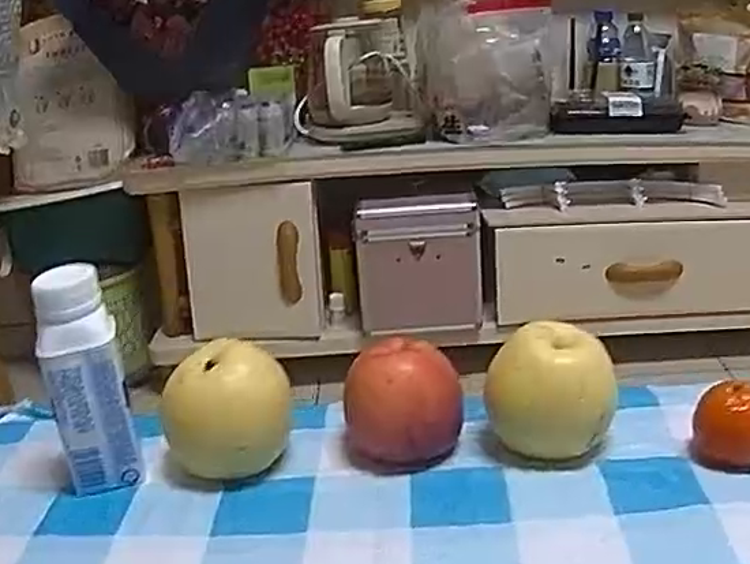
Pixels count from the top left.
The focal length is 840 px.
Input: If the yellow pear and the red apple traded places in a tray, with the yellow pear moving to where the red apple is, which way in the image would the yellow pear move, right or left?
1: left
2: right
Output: 2
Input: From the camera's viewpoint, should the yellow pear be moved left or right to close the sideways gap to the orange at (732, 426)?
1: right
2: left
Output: 1
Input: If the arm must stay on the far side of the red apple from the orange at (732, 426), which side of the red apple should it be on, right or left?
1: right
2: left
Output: 2
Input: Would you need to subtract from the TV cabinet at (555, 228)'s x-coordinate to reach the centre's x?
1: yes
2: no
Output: 1
